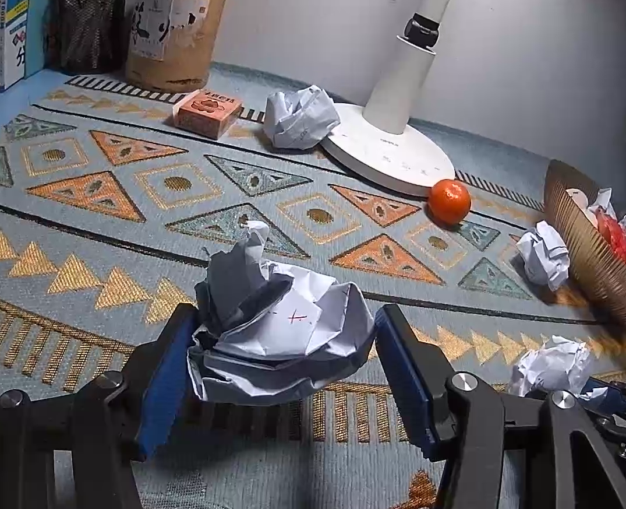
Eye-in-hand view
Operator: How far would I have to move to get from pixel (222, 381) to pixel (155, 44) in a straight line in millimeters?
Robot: 318
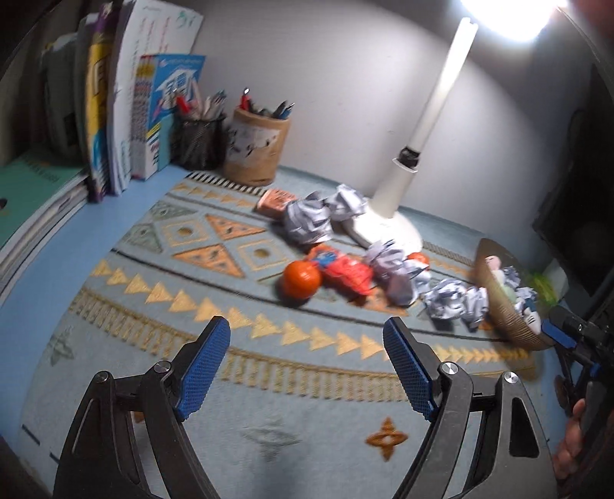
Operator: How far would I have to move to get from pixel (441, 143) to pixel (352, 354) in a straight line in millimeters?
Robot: 416
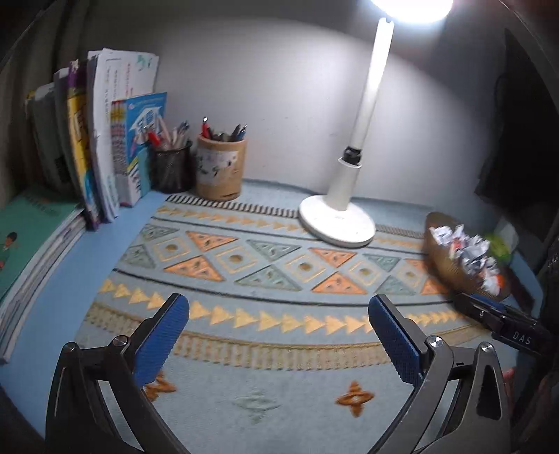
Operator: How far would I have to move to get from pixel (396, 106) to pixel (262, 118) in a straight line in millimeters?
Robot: 298
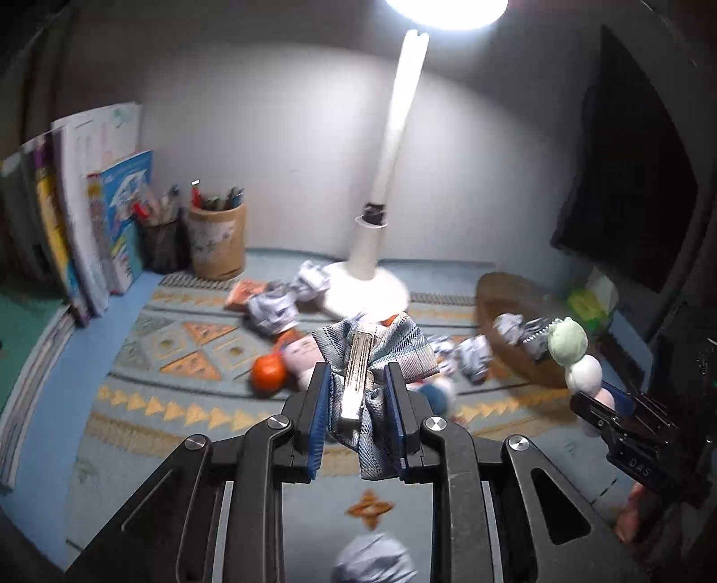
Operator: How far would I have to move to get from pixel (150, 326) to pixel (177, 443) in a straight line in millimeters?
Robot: 185
